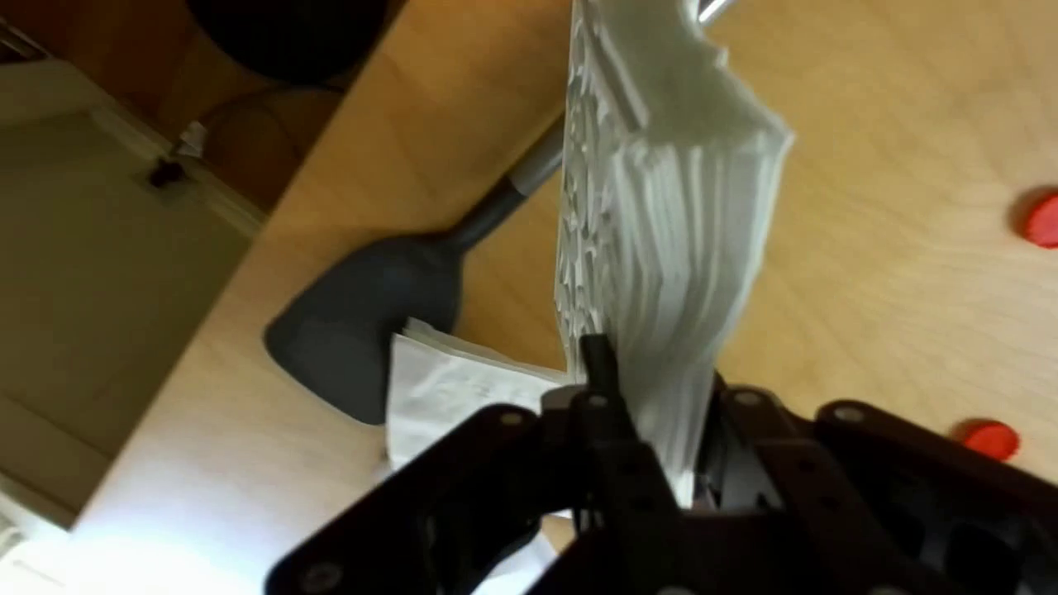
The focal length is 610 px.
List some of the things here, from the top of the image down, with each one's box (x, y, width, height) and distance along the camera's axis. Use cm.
- black round object: [188, 0, 199, 83]; 100.6 cm
- black spatula: [264, 121, 300, 303]; 37.9 cm
- white paper napkin: [386, 320, 180, 275]; 36.3 cm

